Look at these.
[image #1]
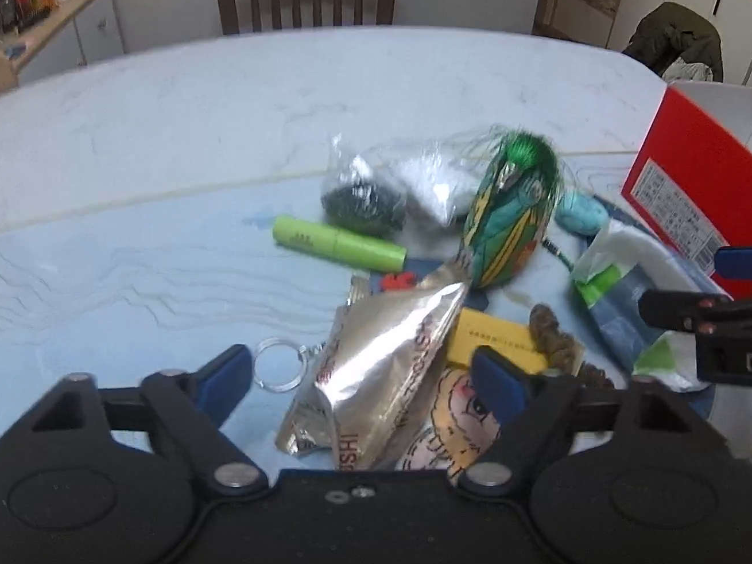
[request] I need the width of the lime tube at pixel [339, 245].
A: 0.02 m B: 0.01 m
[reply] A
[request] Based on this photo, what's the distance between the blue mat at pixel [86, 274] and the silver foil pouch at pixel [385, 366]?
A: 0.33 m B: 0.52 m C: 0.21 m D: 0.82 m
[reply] C
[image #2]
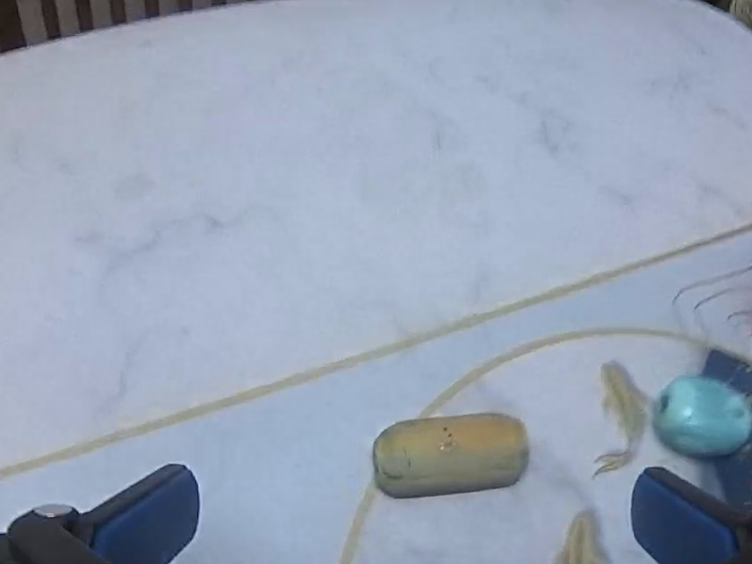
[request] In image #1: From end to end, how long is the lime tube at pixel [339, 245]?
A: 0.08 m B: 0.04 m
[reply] A
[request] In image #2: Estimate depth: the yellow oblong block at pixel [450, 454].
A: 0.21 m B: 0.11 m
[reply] A
